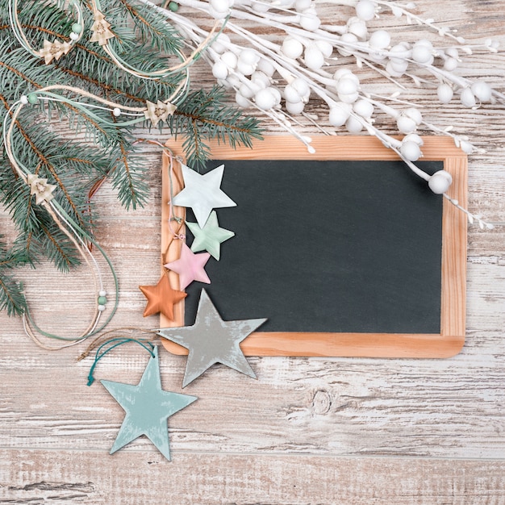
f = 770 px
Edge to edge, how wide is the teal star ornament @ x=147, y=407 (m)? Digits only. 0.077
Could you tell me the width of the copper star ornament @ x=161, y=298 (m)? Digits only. 0.036
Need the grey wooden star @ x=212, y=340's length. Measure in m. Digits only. 0.089
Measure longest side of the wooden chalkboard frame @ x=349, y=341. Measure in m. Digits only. 0.267
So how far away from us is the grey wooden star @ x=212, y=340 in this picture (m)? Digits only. 0.655
